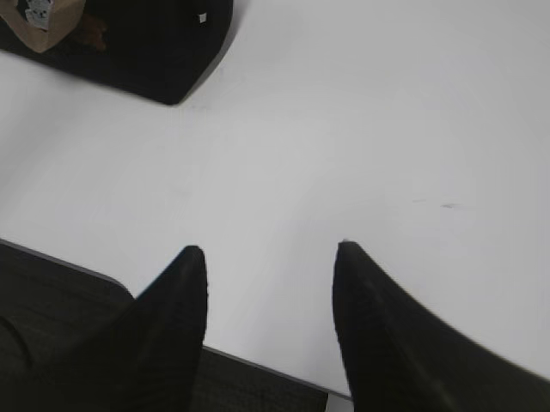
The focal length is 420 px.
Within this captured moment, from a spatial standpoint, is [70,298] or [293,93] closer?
[293,93]

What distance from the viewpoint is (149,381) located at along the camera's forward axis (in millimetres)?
65

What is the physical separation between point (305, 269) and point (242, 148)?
129mm

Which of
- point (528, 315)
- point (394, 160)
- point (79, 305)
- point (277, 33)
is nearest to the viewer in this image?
point (528, 315)

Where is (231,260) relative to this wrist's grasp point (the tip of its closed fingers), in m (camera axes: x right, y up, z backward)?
(-0.034, -0.030, -0.209)

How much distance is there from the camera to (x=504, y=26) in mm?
499

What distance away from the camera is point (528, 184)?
381mm

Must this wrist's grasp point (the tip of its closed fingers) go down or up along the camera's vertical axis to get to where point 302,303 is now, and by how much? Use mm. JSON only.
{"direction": "down", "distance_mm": 59}

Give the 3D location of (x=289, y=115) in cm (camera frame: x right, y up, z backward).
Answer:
(1.2, 7.4, -41.2)

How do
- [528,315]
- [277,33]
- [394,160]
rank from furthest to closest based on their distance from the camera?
[277,33] > [394,160] > [528,315]

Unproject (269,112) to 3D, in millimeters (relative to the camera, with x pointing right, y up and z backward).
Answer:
(-7, 76, -413)

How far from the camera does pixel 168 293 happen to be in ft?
0.293

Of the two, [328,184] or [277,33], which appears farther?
[277,33]

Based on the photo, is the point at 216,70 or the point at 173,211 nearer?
the point at 173,211

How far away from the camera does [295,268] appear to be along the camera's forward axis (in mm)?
329

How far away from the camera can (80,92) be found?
1.379ft

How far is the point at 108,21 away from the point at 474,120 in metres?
0.362

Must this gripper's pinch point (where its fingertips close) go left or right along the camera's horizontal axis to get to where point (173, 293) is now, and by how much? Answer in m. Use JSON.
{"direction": "left", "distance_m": 0.021}

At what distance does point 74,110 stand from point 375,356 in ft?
1.323

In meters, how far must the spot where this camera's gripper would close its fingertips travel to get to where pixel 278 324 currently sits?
0.198

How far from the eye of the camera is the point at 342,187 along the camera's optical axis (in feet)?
1.213

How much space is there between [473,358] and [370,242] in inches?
10.94

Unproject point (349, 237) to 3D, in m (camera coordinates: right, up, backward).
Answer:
(0.059, -0.038, -0.344)

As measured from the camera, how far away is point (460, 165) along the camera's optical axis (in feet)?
1.275

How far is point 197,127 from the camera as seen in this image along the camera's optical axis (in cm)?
40.0

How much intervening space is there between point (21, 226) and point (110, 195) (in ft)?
0.230

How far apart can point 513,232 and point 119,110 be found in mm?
370
